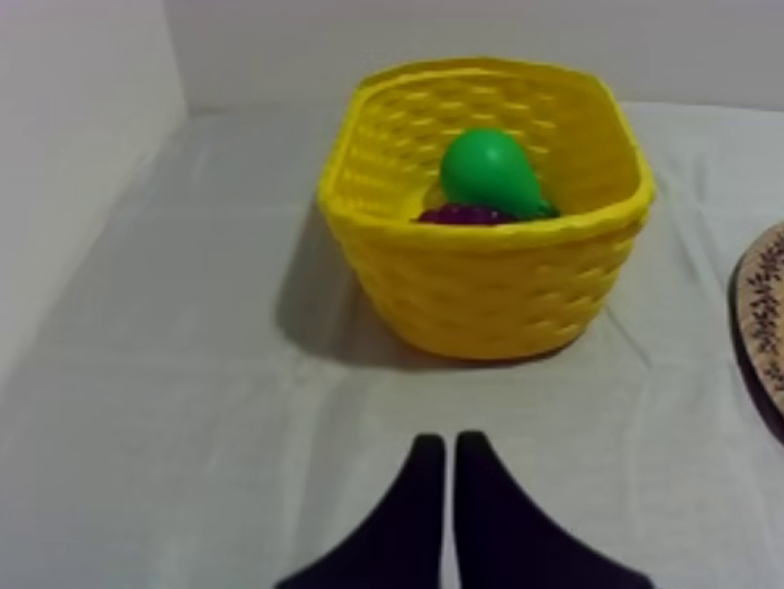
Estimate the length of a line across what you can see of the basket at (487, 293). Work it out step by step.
Actual span ≈ 17.2 cm
Edges: (319, 189), (640, 228)
Span in pixels = √((640 − 319)² + (228 − 189)²) = 323 px
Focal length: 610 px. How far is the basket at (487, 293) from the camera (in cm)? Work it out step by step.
Distance = focal length × actual span / span in pixels = 610 × 17.2 / 323 = 32.5 cm
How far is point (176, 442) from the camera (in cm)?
33.5
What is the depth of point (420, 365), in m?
0.37
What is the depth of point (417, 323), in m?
0.34
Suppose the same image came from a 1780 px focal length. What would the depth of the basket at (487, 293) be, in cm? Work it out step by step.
Distance = focal length × actual span / span in pixels = 1780 × 17.2 / 323 = 94.8 cm
